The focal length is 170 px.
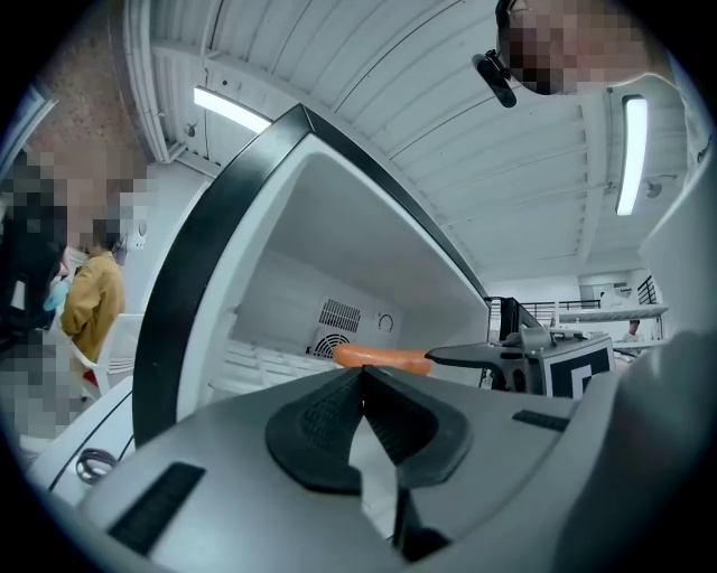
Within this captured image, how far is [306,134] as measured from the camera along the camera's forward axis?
0.08 metres

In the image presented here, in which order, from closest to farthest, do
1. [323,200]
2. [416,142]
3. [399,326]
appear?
[323,200]
[399,326]
[416,142]

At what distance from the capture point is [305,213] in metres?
0.14

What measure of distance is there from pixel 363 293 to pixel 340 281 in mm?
62

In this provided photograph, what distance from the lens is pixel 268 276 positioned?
0.24 metres

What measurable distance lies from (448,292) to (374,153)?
5.822 feet

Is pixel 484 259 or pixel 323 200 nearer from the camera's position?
pixel 323 200

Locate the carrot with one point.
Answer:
(380, 357)

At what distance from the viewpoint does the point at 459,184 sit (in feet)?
5.21

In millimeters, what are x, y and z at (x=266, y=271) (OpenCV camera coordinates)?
(-145, -22, 241)

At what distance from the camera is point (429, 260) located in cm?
17.9

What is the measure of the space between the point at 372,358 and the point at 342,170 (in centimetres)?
18.7

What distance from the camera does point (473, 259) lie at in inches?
110.85

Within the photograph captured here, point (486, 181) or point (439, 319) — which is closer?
point (439, 319)

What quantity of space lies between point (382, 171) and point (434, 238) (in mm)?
81

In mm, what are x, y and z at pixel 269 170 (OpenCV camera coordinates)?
(-45, -57, 69)

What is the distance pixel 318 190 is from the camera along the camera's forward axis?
0.12 meters

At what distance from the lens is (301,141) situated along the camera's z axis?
7.9cm
